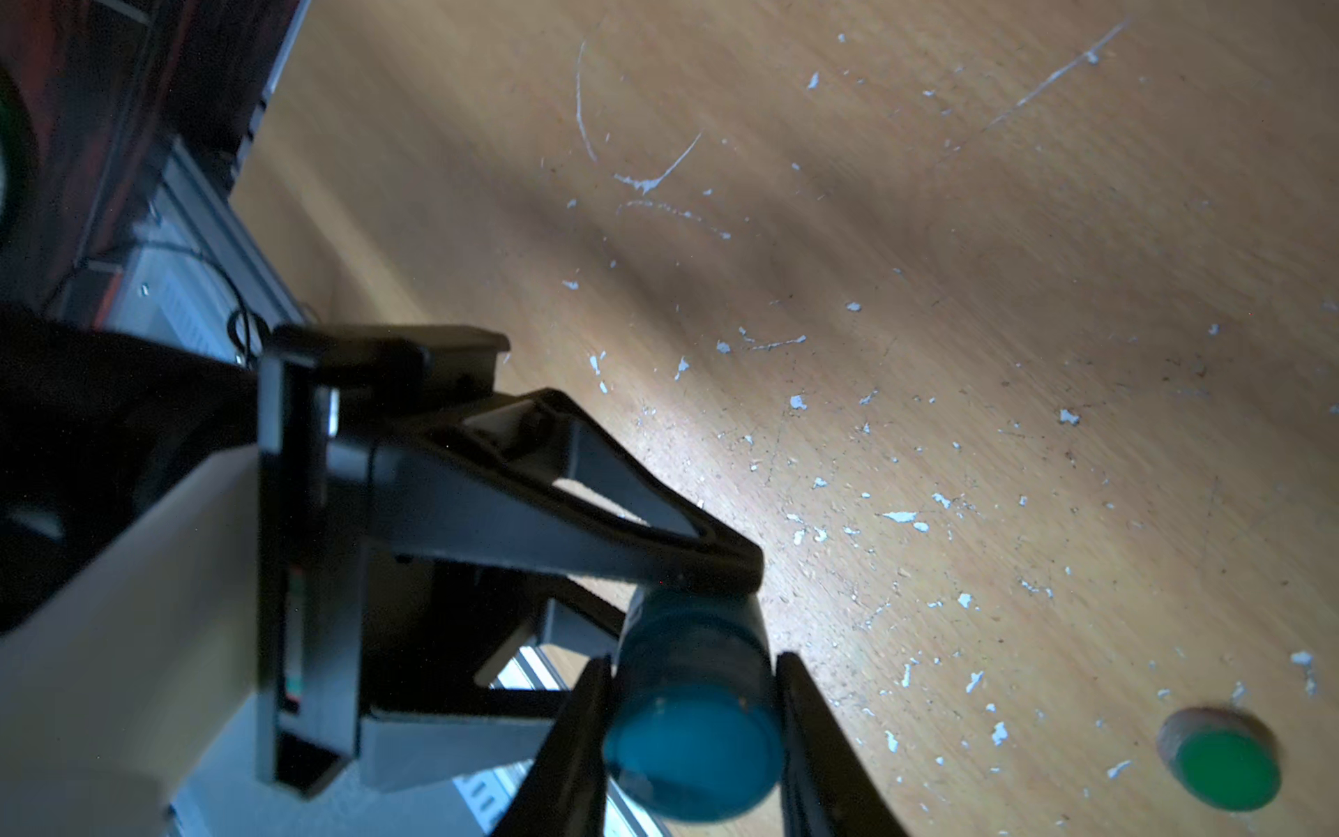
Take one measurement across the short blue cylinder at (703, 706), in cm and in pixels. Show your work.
Real size ≈ 2.7 cm
Opposite edges: (618, 701), (778, 712)
Apparent size = √((778 − 618)² + (712 − 701)²) = 160 px
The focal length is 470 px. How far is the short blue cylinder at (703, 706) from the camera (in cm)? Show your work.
Depth = focal length × real size ÷ apparent size = 470 × 2.7 ÷ 160 = 7.9 cm
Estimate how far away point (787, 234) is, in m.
0.244
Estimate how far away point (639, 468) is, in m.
0.131
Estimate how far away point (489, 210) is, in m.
0.311
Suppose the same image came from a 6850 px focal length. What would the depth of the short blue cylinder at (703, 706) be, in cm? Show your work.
Depth = focal length × real size ÷ apparent size = 6850 × 2.7 ÷ 160 = 115.6 cm
